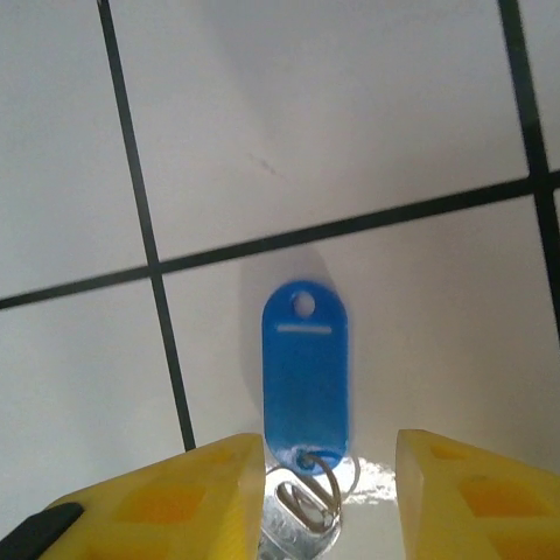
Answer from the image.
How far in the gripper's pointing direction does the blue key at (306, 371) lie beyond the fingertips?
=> 2.4 cm
